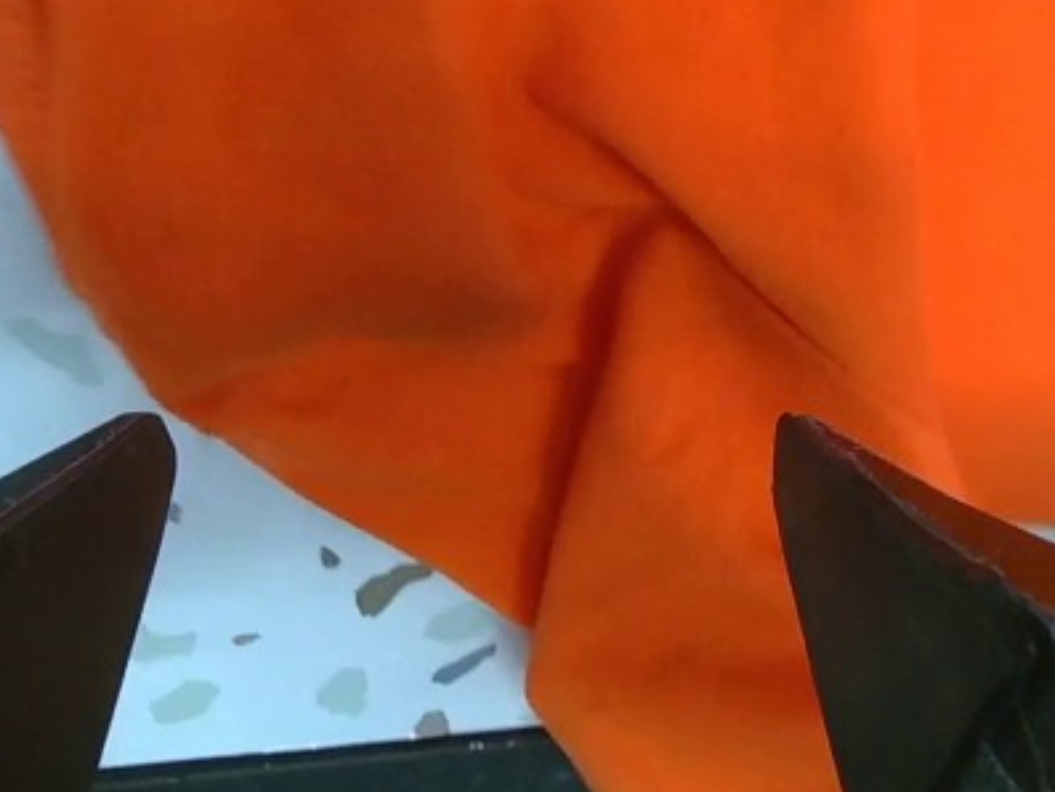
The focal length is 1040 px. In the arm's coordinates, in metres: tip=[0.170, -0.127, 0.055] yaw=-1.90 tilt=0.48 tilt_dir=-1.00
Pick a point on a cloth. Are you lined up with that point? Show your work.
Cloth: at (546, 51)
Going straight down, the gripper lands at: (406, 305)
Error right in the image ≈ 0.027 m
Error up in the image ≈ 0.042 m
Image right, in the arm's axes = (cos(yaw), sin(yaw)) = (cos(-1.90), sin(-1.90)) = (-0.323, -0.946)
Image up, in the arm's axes = (-sin(yaw), cos(yaw)) = (0.946, -0.323)
Move = error right · image right + error up · image up = 0.027 · (-0.323, -0.946) + 0.042 · (0.946, -0.323) = (0.031, -0.039) m
Target = tip + move = (0.170, -0.127) + (0.031, -0.039) = (0.201, -0.166) m
Length of the move = √(0.031² + (-0.039)²) = 0.050 m
Lined up (within 0.02 m)? 0.050 ≥ 0.02, so no
